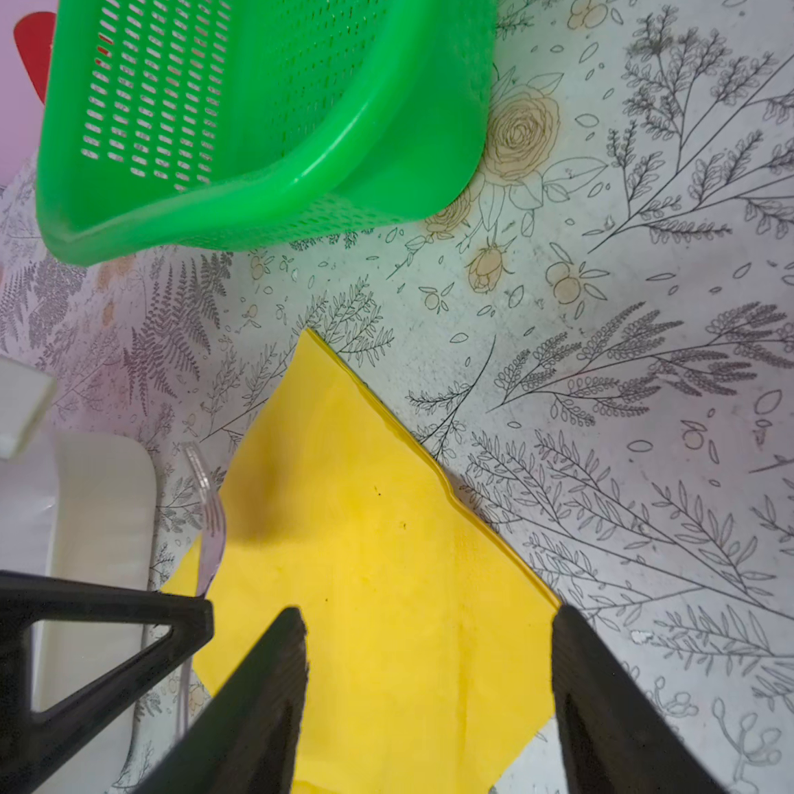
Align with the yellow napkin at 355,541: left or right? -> Left
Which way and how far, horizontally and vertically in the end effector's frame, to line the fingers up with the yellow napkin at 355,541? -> Left 0.033 meters, down 0.081 meters
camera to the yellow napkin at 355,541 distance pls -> 0.223 meters
